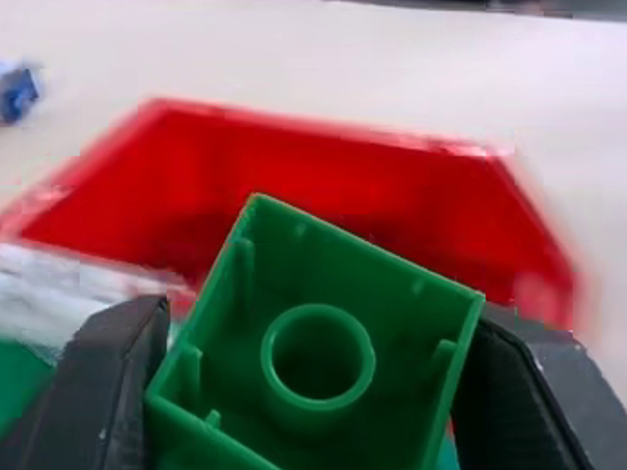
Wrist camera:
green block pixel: (318, 371)
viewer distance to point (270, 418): 9 centimeters
